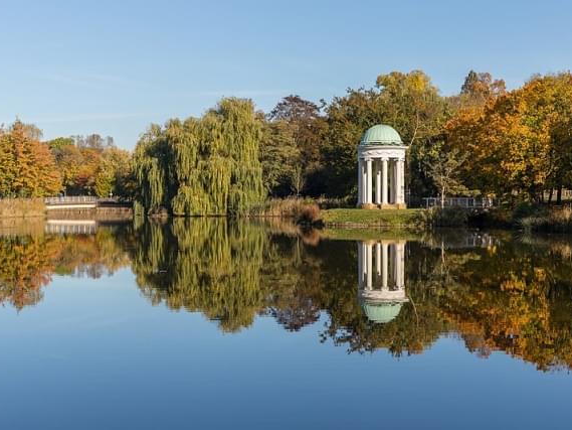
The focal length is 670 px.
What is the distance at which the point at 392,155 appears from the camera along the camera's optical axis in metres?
45.0

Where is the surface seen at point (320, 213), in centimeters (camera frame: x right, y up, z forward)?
(226, 7, 4444)

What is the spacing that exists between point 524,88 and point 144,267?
3017 cm

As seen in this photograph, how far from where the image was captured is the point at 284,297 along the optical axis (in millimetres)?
15198

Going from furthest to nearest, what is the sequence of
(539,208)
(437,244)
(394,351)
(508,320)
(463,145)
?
1. (463,145)
2. (539,208)
3. (437,244)
4. (508,320)
5. (394,351)

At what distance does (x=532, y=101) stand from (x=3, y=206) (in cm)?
4070

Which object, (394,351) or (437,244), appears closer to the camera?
(394,351)

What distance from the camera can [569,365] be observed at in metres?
9.42

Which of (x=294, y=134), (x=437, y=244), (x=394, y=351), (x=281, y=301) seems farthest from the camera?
(x=294, y=134)

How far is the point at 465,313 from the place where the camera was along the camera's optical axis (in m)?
13.0

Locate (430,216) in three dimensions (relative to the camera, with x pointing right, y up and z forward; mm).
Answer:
(8705, -60, 40368)

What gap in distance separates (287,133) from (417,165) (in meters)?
15.3

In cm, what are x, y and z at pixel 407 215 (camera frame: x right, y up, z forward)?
(737, 0, 4067)

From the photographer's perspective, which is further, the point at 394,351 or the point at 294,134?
the point at 294,134

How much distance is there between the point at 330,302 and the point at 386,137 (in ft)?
106

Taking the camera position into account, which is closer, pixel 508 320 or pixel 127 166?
pixel 508 320

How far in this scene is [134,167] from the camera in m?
55.9

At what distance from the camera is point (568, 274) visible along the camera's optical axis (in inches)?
703

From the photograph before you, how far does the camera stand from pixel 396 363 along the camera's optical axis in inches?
384

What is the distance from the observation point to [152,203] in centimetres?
5477

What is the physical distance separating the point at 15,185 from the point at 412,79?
43307mm

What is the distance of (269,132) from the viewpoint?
2395 inches

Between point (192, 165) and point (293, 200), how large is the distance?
832cm
